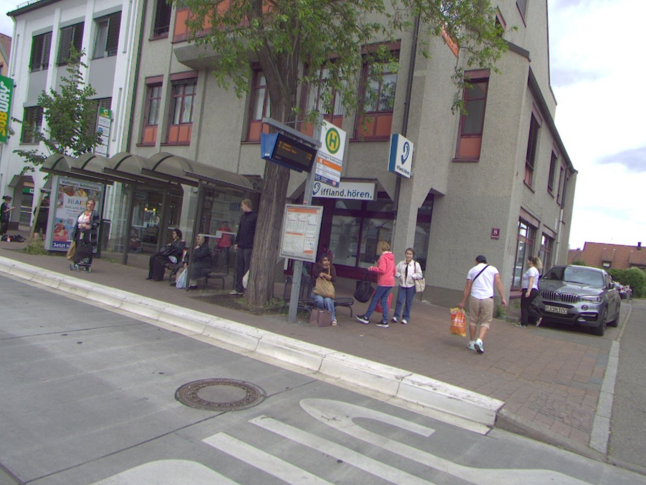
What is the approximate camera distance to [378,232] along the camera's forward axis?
16.7 m

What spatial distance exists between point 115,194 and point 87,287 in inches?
413

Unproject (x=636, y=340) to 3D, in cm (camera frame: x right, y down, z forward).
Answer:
(777, 233, 1058)

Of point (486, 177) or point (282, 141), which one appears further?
point (486, 177)

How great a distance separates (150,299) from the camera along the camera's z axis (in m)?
7.72

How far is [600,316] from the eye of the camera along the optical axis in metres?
10.3

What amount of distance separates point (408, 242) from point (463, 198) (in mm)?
2630

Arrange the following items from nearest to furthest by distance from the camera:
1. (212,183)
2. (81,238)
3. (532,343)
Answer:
(532,343), (212,183), (81,238)

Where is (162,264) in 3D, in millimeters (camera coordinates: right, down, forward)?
(-3717, 494, 10727)

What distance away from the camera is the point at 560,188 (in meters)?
21.0

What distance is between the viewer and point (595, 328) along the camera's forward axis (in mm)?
10484

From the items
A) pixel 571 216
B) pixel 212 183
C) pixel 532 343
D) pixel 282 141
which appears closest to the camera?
pixel 282 141

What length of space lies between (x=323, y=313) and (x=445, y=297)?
576 cm

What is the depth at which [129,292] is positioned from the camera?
809 centimetres

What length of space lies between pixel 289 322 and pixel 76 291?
391cm

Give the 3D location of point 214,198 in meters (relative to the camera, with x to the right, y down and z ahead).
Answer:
(-4.99, -1.97, 21.37)

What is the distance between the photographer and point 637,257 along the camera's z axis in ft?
231

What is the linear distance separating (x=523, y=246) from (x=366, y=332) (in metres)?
12.3

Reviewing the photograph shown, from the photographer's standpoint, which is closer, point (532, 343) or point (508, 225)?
point (532, 343)

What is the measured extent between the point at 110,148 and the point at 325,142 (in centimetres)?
1337

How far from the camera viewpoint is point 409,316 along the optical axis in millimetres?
8919

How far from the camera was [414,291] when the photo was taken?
8847mm
